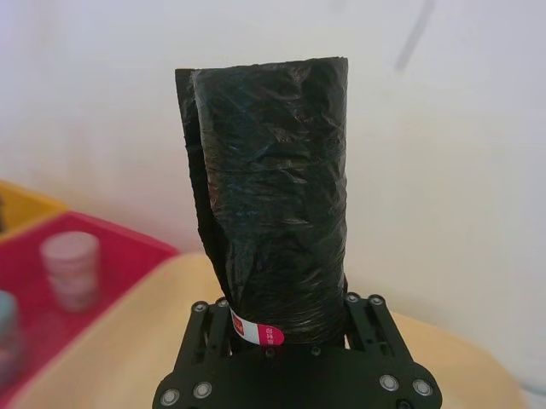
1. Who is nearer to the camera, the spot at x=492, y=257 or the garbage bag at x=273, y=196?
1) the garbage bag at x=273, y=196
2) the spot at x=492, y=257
1
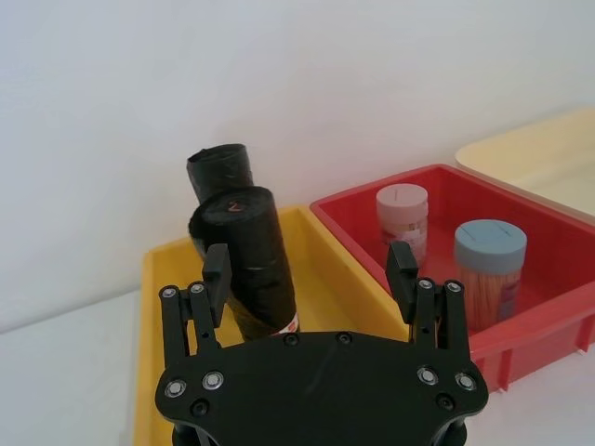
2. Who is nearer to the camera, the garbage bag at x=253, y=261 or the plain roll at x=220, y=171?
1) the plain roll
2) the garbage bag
2
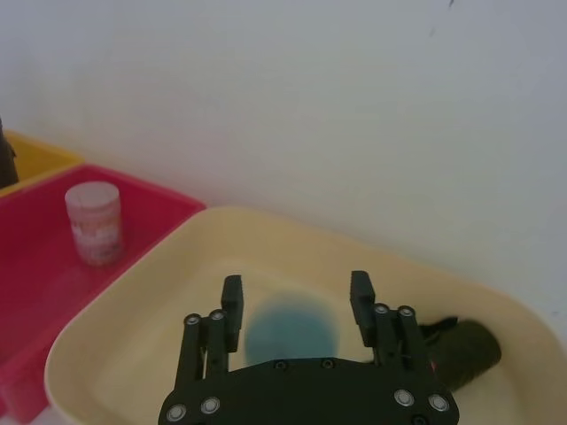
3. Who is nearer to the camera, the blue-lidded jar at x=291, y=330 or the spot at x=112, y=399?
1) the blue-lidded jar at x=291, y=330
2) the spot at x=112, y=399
2
